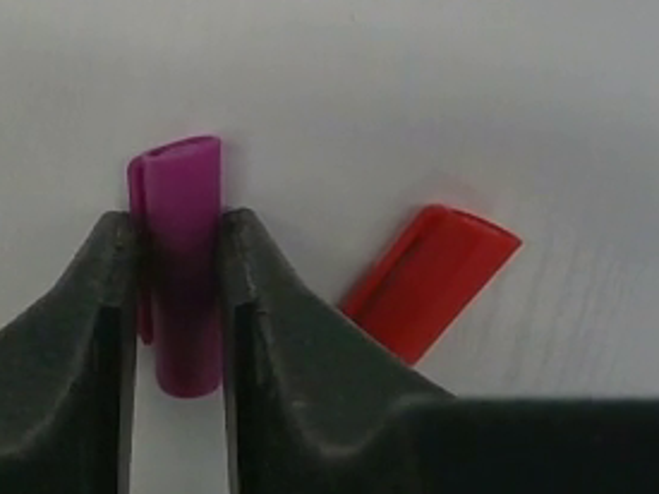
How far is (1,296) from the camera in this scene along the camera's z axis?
0.492 ft

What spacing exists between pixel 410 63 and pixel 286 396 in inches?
3.10

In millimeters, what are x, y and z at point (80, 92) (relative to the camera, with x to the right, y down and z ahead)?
(-38, -23, 139)

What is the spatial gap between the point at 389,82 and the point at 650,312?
2.36 inches

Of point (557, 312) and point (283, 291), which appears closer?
point (283, 291)

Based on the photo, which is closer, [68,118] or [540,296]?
[68,118]

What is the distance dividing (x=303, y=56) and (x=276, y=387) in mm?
71

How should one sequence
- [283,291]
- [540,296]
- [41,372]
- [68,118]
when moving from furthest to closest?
1. [540,296]
2. [68,118]
3. [283,291]
4. [41,372]

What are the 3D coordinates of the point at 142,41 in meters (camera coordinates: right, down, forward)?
(-0.028, -0.031, 0.137)

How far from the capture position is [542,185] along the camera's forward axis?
15.5 cm

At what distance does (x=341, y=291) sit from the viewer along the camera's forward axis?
0.517 ft

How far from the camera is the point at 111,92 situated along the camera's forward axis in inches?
5.50

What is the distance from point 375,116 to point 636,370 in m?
0.064

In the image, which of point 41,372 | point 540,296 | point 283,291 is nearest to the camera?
point 41,372

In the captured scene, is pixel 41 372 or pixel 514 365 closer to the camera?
pixel 41 372

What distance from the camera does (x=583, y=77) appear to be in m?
0.149

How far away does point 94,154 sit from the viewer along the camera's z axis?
0.469 feet

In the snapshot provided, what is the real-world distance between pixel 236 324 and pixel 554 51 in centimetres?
7.5

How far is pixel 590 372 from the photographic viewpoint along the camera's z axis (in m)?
0.170

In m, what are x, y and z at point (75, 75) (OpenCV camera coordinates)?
(-0.038, -0.026, 0.138)

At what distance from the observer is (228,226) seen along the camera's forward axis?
5.34 inches

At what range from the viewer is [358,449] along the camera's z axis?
46 millimetres

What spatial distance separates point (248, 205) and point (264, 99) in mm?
17
